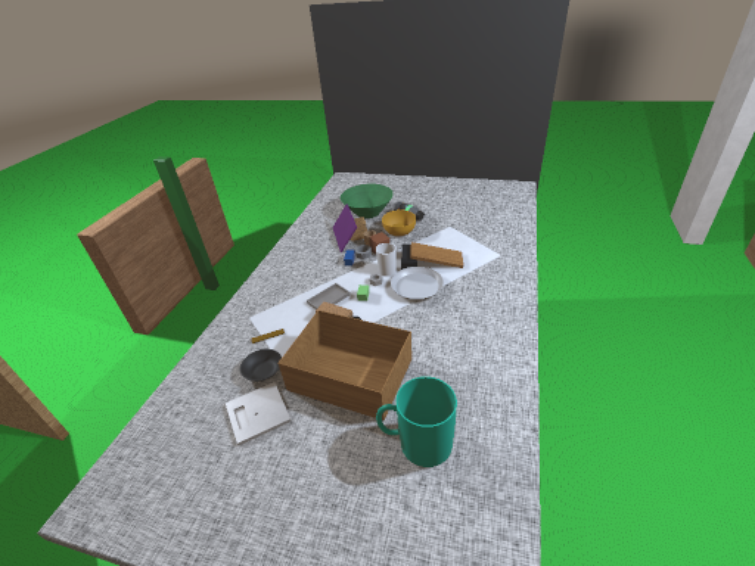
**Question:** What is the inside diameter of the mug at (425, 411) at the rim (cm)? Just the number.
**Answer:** 9.4

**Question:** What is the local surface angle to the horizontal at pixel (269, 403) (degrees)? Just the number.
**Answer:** 0

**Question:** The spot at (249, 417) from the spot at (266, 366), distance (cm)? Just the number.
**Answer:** 13.6

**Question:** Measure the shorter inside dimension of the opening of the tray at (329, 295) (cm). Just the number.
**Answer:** 5.2

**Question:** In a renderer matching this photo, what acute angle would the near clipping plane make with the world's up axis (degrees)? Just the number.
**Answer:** 38

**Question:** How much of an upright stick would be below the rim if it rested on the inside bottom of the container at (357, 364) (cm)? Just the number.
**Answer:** 8.3

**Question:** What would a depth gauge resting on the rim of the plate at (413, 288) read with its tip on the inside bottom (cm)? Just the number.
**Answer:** 1.4

